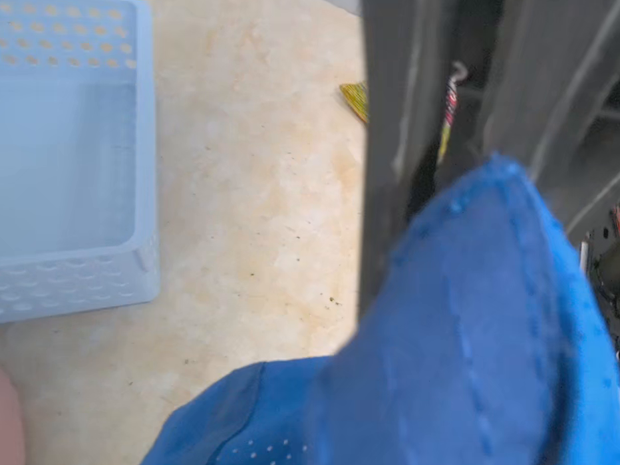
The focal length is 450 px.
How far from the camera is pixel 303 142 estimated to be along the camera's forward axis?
489mm

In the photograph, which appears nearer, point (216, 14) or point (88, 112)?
point (88, 112)

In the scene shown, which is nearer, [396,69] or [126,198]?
[396,69]

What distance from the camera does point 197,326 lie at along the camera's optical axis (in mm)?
383

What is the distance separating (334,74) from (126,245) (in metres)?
0.318

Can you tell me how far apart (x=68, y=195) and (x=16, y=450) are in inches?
7.22

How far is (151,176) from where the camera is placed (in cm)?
35.7

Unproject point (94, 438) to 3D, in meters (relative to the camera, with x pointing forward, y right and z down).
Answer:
(0.344, -0.130, 0.125)

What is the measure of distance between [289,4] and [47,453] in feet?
1.649

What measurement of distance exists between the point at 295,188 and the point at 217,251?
0.297ft

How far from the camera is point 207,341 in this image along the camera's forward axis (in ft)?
1.238

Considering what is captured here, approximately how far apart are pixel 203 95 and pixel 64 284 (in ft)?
0.771

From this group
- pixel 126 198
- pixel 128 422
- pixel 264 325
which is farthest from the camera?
pixel 126 198

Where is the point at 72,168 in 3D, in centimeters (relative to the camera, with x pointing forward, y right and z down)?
(45.3, -18.2, -4.8)

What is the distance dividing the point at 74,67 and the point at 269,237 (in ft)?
0.749

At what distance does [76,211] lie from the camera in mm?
432

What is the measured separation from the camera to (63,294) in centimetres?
36.0

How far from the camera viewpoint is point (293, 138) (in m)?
0.491

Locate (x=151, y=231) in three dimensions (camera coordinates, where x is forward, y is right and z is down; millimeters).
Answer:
(337, -94, 1)

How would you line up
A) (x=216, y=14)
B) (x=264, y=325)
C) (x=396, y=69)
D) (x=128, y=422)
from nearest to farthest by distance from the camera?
(x=396, y=69)
(x=128, y=422)
(x=264, y=325)
(x=216, y=14)

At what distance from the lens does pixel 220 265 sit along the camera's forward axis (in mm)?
411

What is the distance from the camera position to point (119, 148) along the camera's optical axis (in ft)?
1.532

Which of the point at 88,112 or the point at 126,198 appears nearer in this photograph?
the point at 126,198
